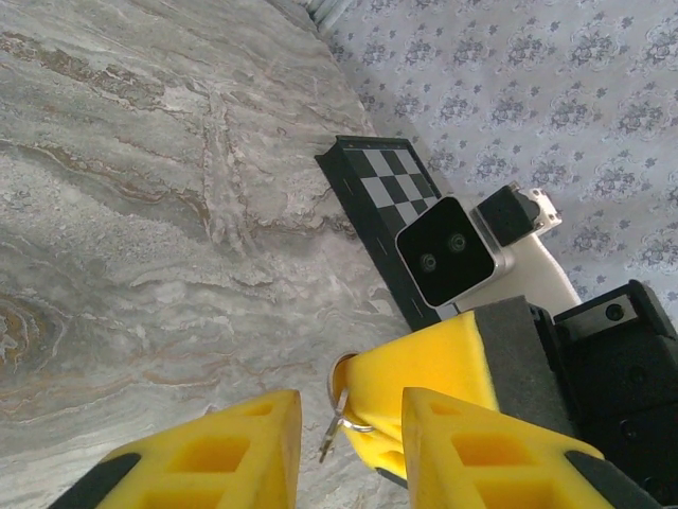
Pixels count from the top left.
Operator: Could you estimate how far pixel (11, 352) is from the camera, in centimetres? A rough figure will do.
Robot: The camera is 22 cm from pixel (11, 352).
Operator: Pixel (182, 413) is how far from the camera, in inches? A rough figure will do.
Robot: I'd say 10 in.
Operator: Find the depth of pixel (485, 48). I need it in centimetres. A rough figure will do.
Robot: Estimated at 64 cm.
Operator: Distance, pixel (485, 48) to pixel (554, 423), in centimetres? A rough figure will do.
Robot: roughly 66 cm
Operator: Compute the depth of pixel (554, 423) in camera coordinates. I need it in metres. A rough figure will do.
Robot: Close to 0.11 m.
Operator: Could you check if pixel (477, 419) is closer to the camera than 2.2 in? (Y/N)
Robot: N
